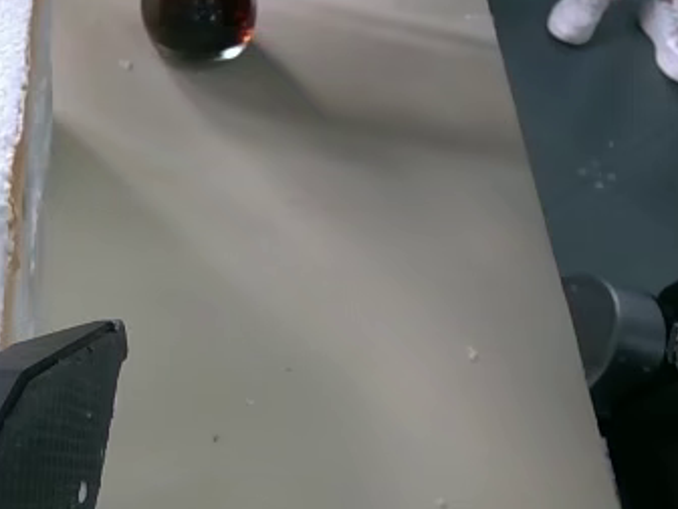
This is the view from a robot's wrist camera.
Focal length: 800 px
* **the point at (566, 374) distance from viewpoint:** 0.313 m.
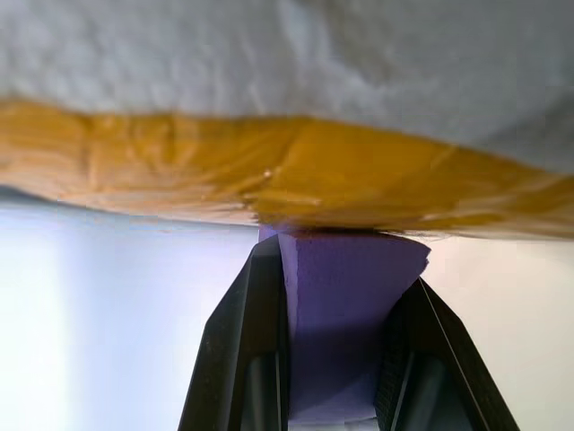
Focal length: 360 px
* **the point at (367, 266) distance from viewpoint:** 0.063 m.
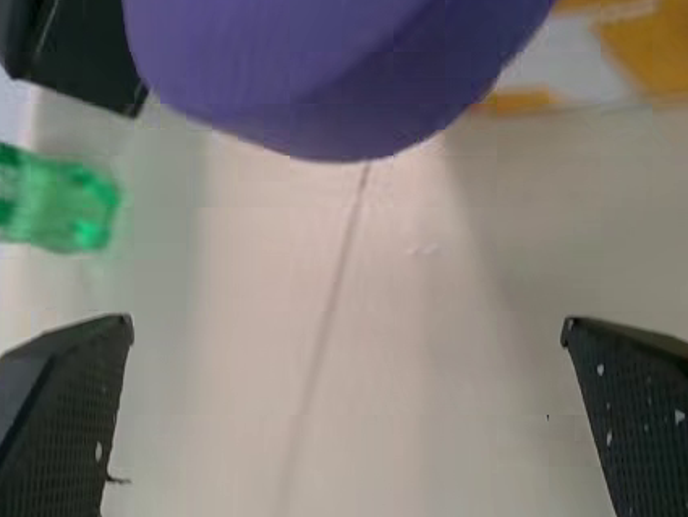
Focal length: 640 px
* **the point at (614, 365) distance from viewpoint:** 0.092 m.
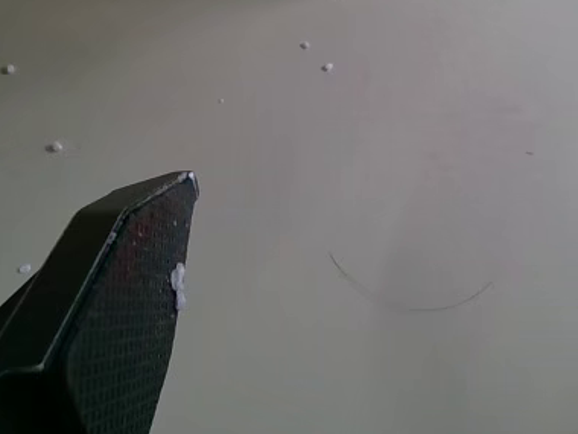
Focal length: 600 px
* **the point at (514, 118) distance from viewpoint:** 0.185 m.
